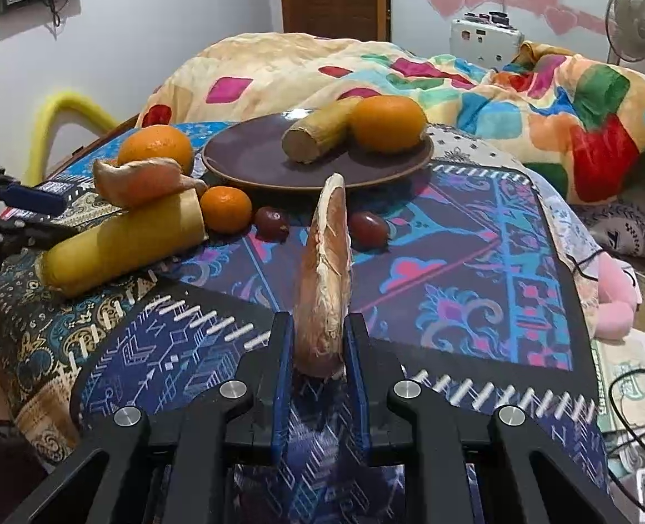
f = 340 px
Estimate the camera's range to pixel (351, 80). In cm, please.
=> around 50.9 centimetres
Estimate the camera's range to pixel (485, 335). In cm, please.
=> around 14.8 centimetres
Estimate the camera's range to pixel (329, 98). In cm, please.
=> around 50.5 centimetres
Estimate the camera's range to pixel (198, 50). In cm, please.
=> around 164.9 centimetres
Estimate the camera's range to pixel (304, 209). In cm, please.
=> around 23.1 centimetres
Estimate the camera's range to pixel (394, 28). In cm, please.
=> around 168.8 centimetres
